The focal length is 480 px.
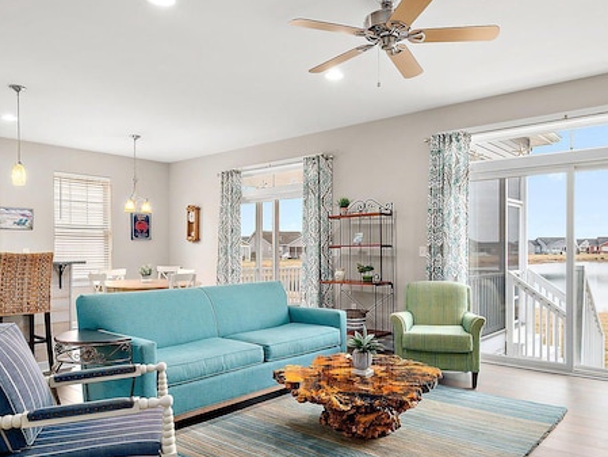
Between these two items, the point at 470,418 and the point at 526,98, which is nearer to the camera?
the point at 470,418

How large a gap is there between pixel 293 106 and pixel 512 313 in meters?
3.38

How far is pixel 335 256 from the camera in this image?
642 centimetres

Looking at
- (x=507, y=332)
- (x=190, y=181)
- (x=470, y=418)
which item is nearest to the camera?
(x=470, y=418)

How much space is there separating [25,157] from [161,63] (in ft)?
13.3

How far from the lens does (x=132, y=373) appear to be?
2.34 m

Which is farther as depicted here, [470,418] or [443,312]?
[443,312]

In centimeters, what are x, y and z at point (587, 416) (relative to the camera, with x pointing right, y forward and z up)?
(209, 339, -139)

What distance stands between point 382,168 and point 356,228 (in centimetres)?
83

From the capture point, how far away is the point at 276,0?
324cm

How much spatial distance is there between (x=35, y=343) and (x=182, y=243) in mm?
3885

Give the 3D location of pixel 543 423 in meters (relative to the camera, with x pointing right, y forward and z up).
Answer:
(1.67, 3.22, -1.36)

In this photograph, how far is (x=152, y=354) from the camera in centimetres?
305

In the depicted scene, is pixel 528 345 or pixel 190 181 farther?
pixel 190 181

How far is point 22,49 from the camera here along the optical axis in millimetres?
3988

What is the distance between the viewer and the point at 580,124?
15.4ft

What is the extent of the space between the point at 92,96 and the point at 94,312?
268cm

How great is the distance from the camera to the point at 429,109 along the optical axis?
5596mm

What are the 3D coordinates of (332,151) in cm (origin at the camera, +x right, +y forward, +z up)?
(39, 655, 104)

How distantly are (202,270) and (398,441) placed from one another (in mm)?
5841

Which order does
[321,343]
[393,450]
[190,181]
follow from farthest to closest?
1. [190,181]
2. [321,343]
3. [393,450]

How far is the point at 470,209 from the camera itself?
552cm

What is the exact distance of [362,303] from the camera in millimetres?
6132
